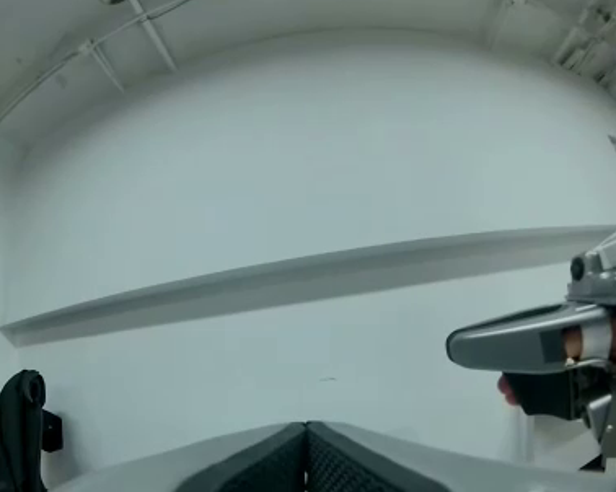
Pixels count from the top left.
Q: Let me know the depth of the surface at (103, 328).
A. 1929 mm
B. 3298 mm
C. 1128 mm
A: C. 1128 mm
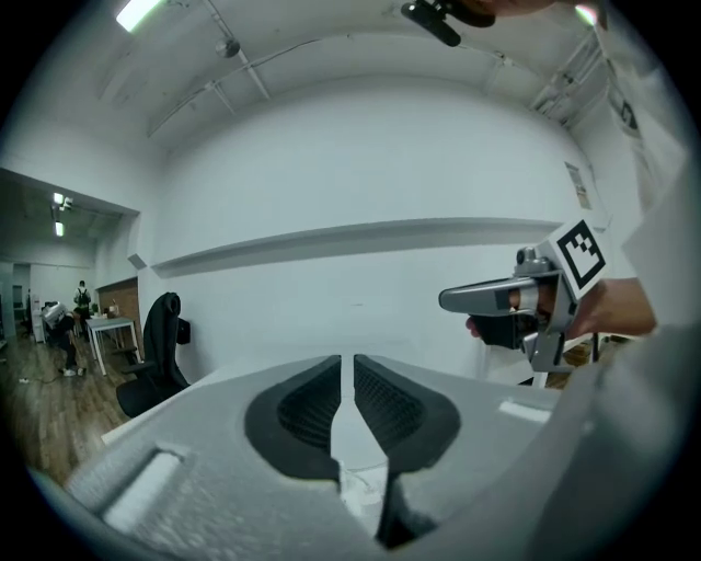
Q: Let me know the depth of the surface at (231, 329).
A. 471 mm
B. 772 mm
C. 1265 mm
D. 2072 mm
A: C. 1265 mm
